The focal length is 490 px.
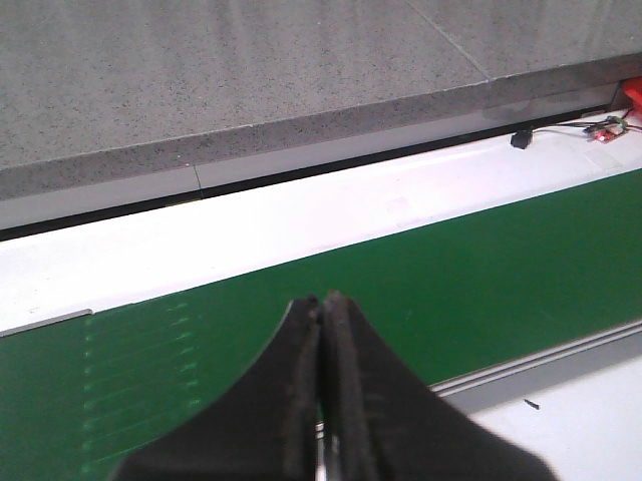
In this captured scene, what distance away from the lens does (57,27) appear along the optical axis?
778 millimetres

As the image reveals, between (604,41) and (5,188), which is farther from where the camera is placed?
(604,41)

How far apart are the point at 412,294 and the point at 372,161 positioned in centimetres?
27.8

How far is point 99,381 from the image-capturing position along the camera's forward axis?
0.37 metres

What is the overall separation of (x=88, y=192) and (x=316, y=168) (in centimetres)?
27.2

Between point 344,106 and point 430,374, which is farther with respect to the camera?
point 344,106

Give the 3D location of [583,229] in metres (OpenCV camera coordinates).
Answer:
(0.236, 0.011, 0.448)

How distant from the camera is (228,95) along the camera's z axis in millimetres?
603

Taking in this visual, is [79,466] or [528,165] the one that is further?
[528,165]

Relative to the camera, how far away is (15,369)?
0.38m

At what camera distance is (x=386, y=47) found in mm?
678

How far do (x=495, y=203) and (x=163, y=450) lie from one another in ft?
1.86

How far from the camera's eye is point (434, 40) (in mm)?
686

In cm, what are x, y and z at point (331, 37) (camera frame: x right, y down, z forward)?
(1.4, -26.0, 71.1)

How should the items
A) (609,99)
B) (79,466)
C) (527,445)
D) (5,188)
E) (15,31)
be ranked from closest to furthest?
(79,466), (527,445), (5,188), (609,99), (15,31)

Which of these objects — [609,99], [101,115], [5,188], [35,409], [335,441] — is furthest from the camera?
[609,99]

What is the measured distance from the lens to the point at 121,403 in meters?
0.35

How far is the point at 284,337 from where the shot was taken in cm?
9.7

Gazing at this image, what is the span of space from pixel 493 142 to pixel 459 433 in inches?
25.61

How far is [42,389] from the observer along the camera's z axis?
1.199ft

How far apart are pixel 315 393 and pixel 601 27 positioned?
77.3 centimetres

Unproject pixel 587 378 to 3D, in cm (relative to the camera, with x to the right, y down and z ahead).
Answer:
(22.5, 13.6, 42.1)

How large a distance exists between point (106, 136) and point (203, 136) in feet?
0.35
